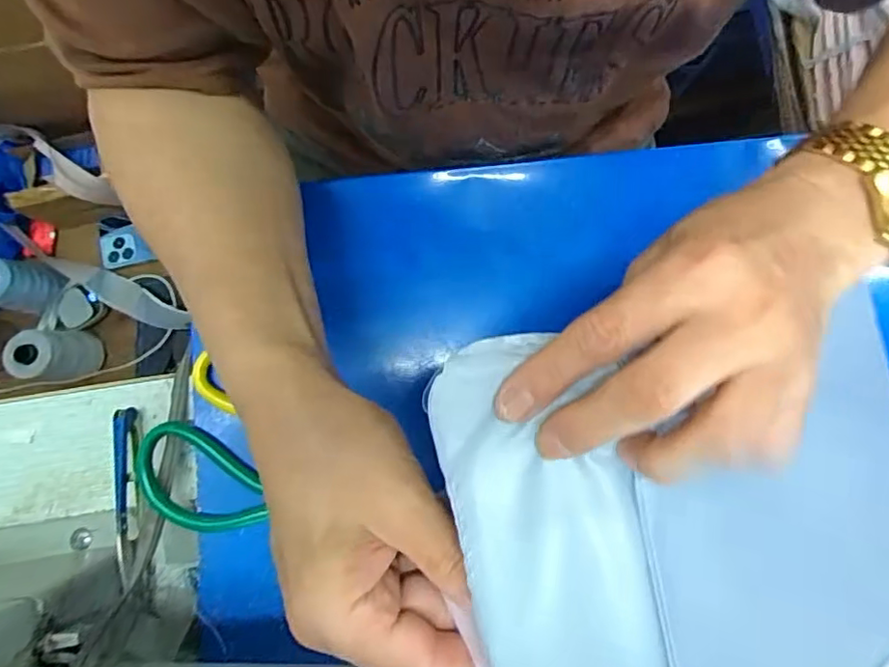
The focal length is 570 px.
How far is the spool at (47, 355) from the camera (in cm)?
73.1
